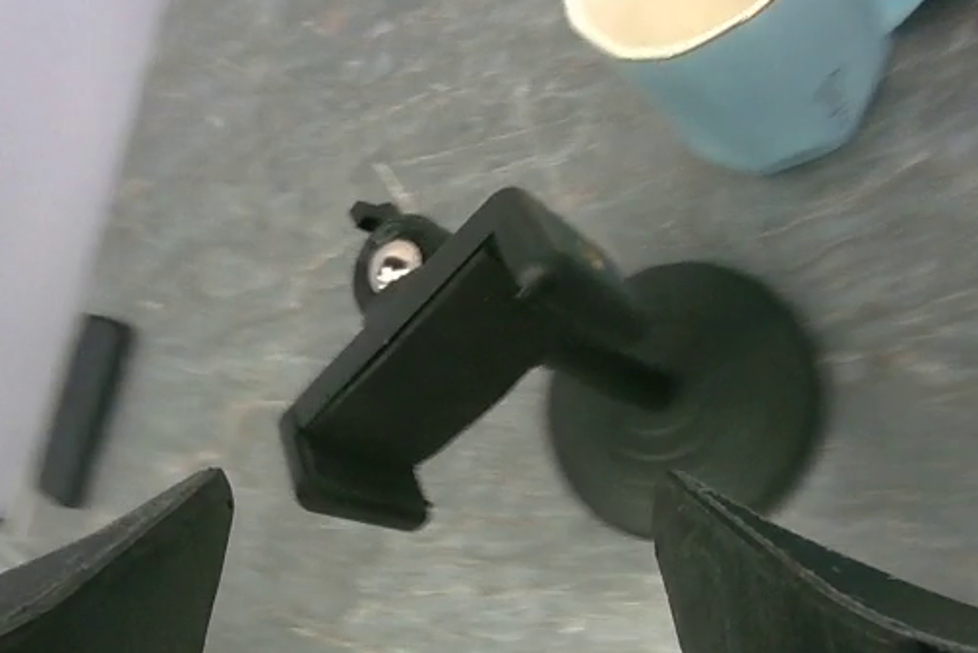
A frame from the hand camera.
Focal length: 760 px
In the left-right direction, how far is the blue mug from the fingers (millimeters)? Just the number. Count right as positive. 84
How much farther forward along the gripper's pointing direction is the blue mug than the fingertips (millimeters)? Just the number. 121
